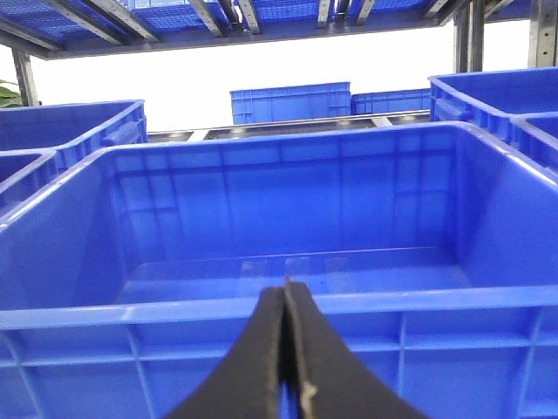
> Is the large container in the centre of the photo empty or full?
It is empty.
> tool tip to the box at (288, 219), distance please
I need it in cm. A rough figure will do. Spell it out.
Forty-two centimetres
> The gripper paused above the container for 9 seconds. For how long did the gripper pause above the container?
9 seconds
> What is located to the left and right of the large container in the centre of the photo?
Other blue bins are located on both sides of the large central container.
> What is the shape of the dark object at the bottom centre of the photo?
It is wide at the base and tapers to a narrow point at the top.
